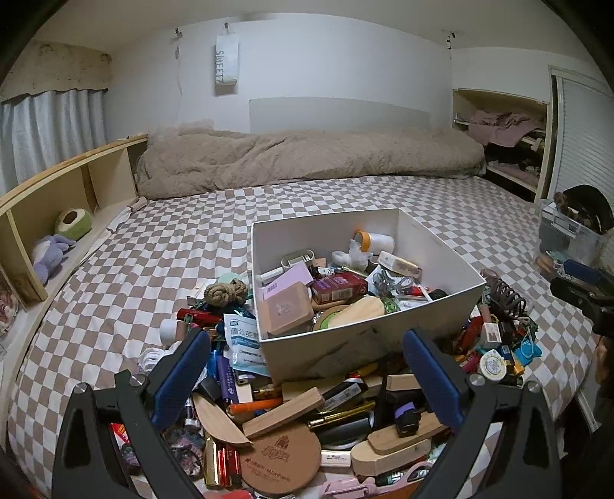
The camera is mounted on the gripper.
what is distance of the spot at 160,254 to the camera 53.3 cm.
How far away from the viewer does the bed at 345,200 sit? 80.2 cm.
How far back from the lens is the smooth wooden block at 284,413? 21.0 cm.
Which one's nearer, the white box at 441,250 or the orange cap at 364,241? The white box.
